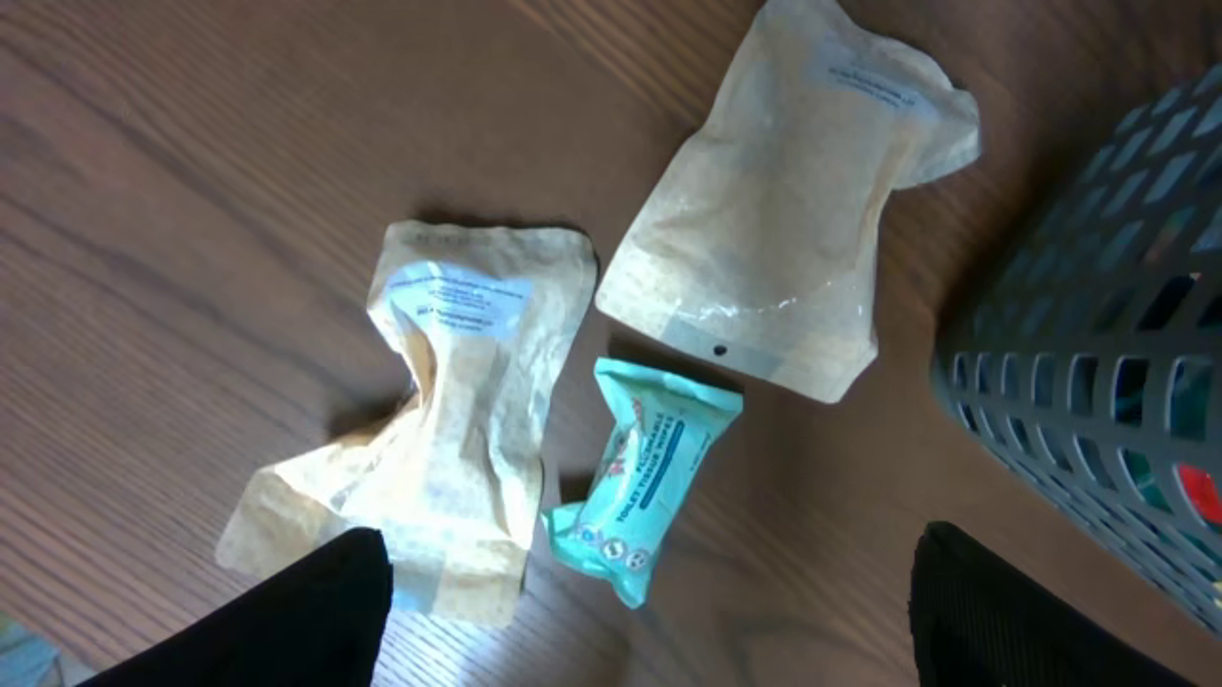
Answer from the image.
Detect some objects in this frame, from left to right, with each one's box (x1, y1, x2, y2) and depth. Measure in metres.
1. beige translucent pouch: [216, 221, 596, 626]; 0.310 m
2. teal plastic wrapper: [542, 359, 743, 609]; 0.322 m
3. beige translucent pouch: [596, 0, 980, 403]; 0.331 m
4. black plastic basket: [932, 65, 1222, 635]; 0.231 m

